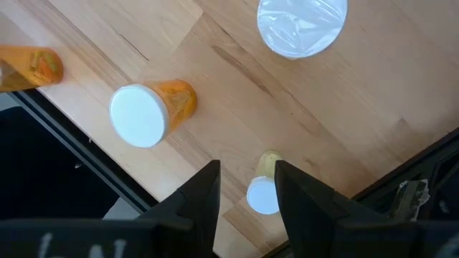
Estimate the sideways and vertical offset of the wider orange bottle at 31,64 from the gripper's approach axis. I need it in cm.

Left by 19.1 cm, then up by 3.8 cm.

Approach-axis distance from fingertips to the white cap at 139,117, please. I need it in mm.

52 mm.

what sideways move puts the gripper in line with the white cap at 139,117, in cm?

Left by 7.0 cm.

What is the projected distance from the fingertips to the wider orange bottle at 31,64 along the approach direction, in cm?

12.0 cm.

